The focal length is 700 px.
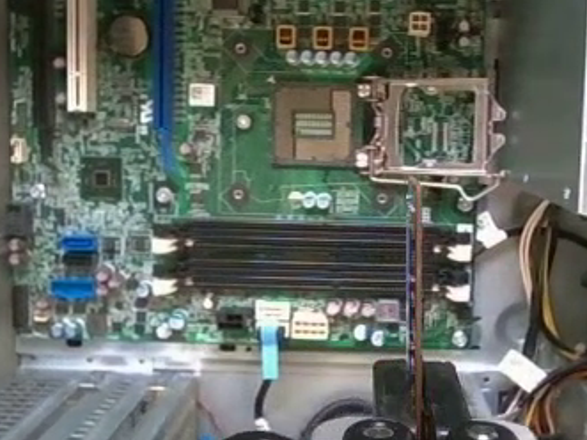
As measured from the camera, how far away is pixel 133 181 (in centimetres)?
37.4

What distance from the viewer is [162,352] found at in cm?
39.7

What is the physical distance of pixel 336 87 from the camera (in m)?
0.354

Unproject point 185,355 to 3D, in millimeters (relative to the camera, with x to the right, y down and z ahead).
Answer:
(-58, 74, 397)

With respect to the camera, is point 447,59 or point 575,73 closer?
point 575,73

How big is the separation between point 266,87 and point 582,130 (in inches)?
7.32

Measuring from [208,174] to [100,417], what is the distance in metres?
0.127

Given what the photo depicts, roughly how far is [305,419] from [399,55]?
206mm

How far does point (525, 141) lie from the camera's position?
0.287 meters

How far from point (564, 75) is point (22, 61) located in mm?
272

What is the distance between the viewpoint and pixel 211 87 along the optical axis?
363 mm

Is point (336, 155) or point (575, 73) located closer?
point (575, 73)

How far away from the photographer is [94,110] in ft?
1.201

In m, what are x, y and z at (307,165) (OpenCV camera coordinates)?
(0.008, -0.028, 0.360)

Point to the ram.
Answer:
[410, 275]

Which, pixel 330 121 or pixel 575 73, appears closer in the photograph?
pixel 575 73

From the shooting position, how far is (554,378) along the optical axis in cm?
32.4

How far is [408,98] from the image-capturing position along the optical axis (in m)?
0.353
